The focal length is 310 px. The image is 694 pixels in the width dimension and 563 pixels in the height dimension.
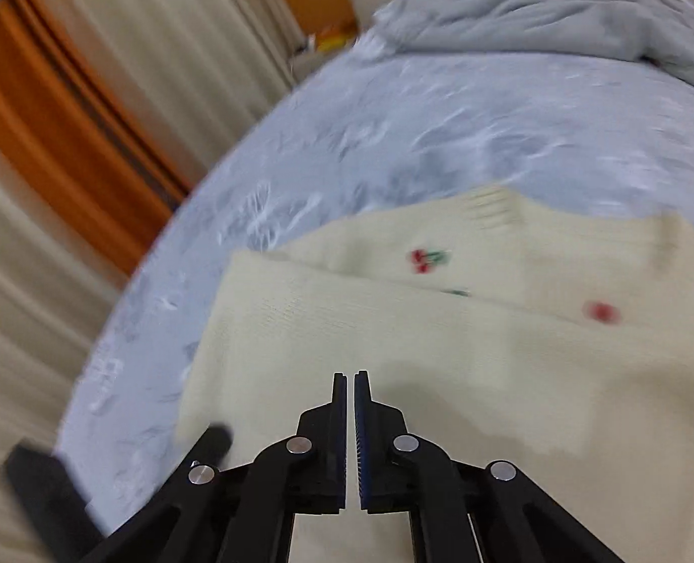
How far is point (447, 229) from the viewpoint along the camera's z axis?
0.218 m

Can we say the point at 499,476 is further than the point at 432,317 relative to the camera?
No

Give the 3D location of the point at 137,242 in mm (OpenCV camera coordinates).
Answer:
(-752, -156, 943)

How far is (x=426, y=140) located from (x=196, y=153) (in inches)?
44.36

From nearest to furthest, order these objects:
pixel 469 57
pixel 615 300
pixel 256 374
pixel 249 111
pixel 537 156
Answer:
pixel 615 300 → pixel 256 374 → pixel 537 156 → pixel 469 57 → pixel 249 111

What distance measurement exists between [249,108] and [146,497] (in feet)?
4.991

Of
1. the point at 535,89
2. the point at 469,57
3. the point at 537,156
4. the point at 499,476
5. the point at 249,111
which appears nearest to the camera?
the point at 499,476

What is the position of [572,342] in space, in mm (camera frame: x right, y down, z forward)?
(122, 30, 134)

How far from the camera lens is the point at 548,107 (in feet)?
0.887

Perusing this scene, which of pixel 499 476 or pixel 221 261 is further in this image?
pixel 221 261

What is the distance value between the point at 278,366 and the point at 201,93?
1364 mm

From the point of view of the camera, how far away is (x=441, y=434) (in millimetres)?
134

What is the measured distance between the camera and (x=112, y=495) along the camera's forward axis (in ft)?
0.614

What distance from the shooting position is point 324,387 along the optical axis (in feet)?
0.577

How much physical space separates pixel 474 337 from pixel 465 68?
495 millimetres

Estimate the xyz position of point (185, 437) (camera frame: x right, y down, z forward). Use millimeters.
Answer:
(-118, 110, 184)

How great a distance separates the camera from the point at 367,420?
0.088 m

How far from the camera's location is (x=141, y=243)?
0.955 m

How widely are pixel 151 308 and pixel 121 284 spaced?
2.738ft

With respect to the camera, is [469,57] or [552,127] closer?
[552,127]

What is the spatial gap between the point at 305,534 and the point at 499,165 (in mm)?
307

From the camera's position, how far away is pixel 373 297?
189 millimetres

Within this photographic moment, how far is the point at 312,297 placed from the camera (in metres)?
0.204
